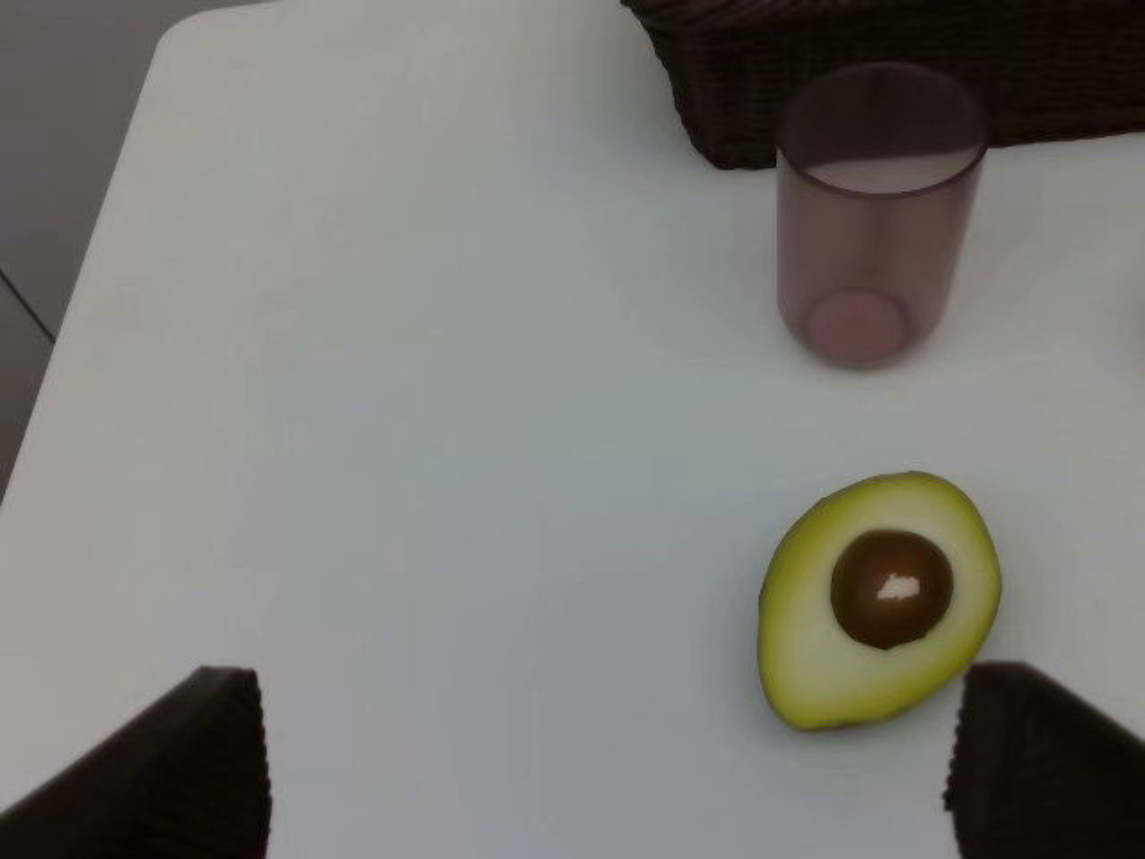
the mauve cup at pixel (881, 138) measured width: 6 cm
